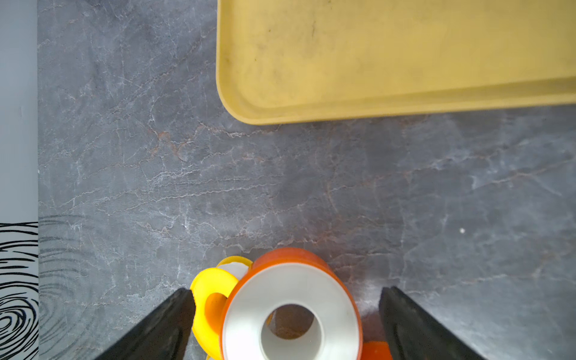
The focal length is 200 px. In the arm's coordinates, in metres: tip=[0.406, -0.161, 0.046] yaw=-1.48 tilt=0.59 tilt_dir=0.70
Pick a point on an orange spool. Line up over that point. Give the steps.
Orange spool: pixel (249, 312)
Spot straight below the gripper: (290, 289)
Gap right in the image ≈ -0.019 m
Gap up in the image ≈ -0.010 m
Image right, in the arm's axes = (cos(yaw), sin(yaw)) = (cos(-1.48), sin(-1.48)) = (0.091, -0.996)
Image up, in the arm's axes = (-sin(yaw), cos(yaw)) = (0.996, 0.091)
Move = gap right · image right + gap up · image up = -0.019 · (0.091, -0.996) + (-0.010) · (0.996, 0.091) = (-0.012, 0.018) m
Target = tip + move = (0.406, -0.161) + (-0.012, 0.018) = (0.394, -0.143) m
Length of the move = √((-0.012)² + 0.018²) = 0.022 m
Lined up to begin with (within 0.02 m)? 0.022 ≥ 0.02, so no
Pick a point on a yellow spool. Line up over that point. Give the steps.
Yellow spool: pixel (209, 296)
Spot straight below the gripper: (290, 289)
Gap right in the image ≈ -0.065 m
Gap up in the image ≈ -0.023 m
Image right, in the arm's axes = (cos(yaw), sin(yaw)) = (cos(-1.48), sin(-1.48)) = (0.091, -0.996)
Image up, in the arm's axes = (-sin(yaw), cos(yaw)) = (0.996, 0.091)
Move = gap right · image right + gap up · image up = -0.065 · (0.091, -0.996) + (-0.023) · (0.996, 0.091) = (-0.029, 0.063) m
Target = tip + move = (0.406, -0.161) + (-0.029, 0.063) = (0.377, -0.098) m
Length of the move = √((-0.029)² + 0.063²) = 0.069 m
Lined up to begin with (within 0.02 m)? 0.069 ≥ 0.02, so no
